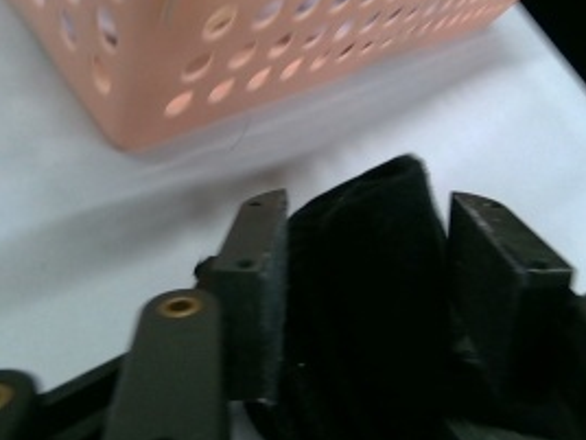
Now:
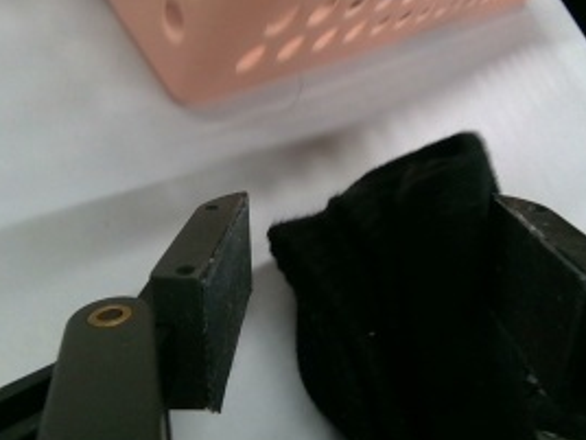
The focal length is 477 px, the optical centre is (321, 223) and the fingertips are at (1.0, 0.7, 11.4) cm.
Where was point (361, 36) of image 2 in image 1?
[301, 72]
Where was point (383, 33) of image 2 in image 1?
[325, 68]
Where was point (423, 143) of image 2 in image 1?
[368, 167]
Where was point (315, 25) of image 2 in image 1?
[239, 67]
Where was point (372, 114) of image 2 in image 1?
[323, 145]
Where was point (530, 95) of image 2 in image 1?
[496, 114]
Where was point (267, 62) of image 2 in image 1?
[198, 105]
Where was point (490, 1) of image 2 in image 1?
[444, 27]
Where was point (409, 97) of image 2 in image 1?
[363, 125]
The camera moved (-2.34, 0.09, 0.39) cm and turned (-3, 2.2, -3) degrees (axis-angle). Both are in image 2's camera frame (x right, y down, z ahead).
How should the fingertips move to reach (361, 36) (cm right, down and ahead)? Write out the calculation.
Same point in image 1: (301, 72)
Lens distortion: small
Without the rotation = (301, 72) rotated by (3, -2.2, 3) degrees = (291, 42)
Parallax in x = 291 - 361 = -70 px
Pixels from centre = 291 - 321 = -30 px
Depth = (focal length * move right - pixels from centre * move ahead) / parallax = (477 * (-2.34) - (-30) * 0.39) / (-70) = (-1116.18 - (-11.7)) / (-70) = -1104.48 / (-70) = 15.8 cm
Right of the camera = (x - centre x) * depth / focal length = (361 - 321) * 15.8 / 477 = 1.3 cm
Down from the camera = (y - centre y) * depth / focal length = (36 - 223) * 15.8 / 477 = -6.2 cm
Offset = (right, down, depth) - fingertips = (1.3, -6.2, 15.8) - (1.0, 0.7, 11.4) = (0.3, -6.9, 4.4) cm
Would the fingertips close on that exact spot? no
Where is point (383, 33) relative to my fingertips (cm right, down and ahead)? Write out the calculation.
Same point in image 1: (325, 68)
Lens distortion: small
Without the rotation = (325, 68) rotated by (3, -2.2, 3) degrees = (316, 40)
Parallax in x = 316 - 383 = -67 px
Pixels from centre = 316 - 321 = -5 px
Depth = (focal length * move right - pixels from centre * move ahead) / parallax = (477 * (-2.34) - (-5) * 0.39) / (-67) = (-1116.18 - (-1.95)) / (-67) = -1114.23 / (-67) = 16.6 cm
Right of the camera = (x - centre x) * depth / focal length = (383 - 321) * 16.6 / 477 = 2.2 cm
Down from the camera = (y - centre y) * depth / focal length = (33 - 223) * 16.6 / 477 = -6.6 cm
Offset = (right, down, depth) - fingertips = (2.2, -6.6, 16.6) - (1.0, 0.7, 11.4) = (1.2, -7.3, 5.2) cm
Would the fingertips close on that exact spot? no
